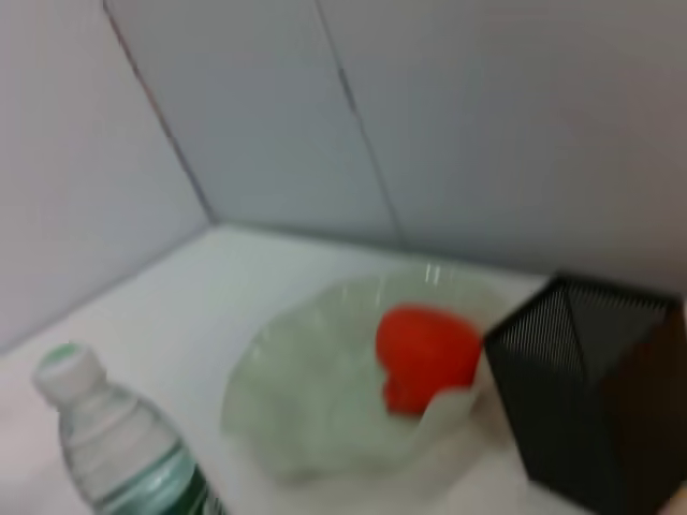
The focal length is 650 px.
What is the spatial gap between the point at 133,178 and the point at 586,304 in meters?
0.740

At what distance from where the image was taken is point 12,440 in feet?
2.107

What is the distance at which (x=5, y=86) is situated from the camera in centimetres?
82.0

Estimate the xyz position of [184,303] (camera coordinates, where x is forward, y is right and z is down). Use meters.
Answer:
(0.798, -0.204, 0.054)

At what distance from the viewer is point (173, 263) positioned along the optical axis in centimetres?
93.4

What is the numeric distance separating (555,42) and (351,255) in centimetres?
35.1

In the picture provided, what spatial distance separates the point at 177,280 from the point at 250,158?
0.624 ft

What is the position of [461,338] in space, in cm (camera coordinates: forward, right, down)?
(45.0, 7.6, 5.5)

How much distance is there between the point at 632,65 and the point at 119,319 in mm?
643

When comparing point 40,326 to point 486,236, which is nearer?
point 486,236

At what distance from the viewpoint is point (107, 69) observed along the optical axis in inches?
35.40

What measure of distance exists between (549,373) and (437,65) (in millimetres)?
336

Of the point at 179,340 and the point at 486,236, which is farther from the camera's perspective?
the point at 179,340

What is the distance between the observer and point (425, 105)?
0.596 meters

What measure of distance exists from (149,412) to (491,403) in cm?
23.0

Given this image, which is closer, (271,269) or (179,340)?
(179,340)

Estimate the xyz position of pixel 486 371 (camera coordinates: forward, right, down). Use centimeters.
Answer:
(42.9, 9.0, 7.4)

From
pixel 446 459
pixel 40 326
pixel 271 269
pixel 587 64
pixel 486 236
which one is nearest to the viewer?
pixel 446 459

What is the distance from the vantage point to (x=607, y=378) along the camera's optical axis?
0.954 feet

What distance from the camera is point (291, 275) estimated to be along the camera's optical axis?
76.2cm

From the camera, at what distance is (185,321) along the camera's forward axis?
0.750 metres

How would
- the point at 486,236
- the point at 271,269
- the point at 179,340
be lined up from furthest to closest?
the point at 271,269
the point at 179,340
the point at 486,236

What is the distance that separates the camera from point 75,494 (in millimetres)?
532
